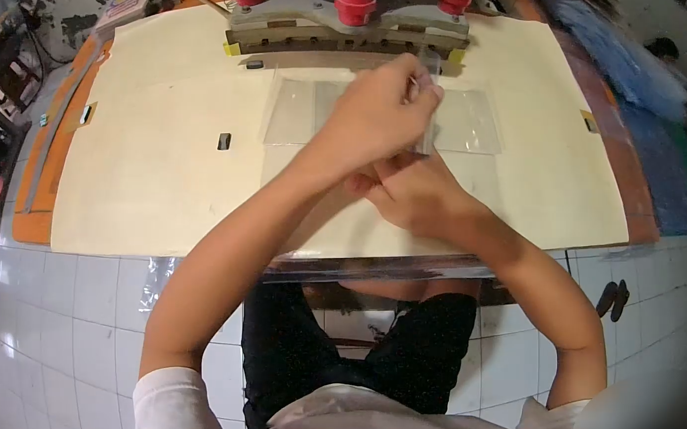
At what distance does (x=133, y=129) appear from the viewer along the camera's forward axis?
0.355 metres

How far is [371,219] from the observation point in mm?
333

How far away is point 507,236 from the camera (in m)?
0.286

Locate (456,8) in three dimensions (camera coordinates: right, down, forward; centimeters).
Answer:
(12.5, -23.3, 27.2)

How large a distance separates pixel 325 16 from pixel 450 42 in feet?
0.499

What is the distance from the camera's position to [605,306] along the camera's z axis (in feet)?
3.790

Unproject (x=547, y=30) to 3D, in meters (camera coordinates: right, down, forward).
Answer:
(0.421, -0.390, 0.448)

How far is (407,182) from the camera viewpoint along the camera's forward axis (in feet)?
0.994

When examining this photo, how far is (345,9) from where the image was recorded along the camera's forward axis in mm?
244

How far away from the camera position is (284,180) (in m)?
0.229

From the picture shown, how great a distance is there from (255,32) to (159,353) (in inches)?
13.98

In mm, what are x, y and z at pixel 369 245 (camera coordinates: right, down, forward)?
(27, 32, 320)

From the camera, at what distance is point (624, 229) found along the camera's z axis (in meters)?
0.345

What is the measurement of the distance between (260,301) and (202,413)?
40.3cm

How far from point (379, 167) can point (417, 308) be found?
1.320 ft

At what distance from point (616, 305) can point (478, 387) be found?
3.291 ft

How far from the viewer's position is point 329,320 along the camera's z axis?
3.604ft
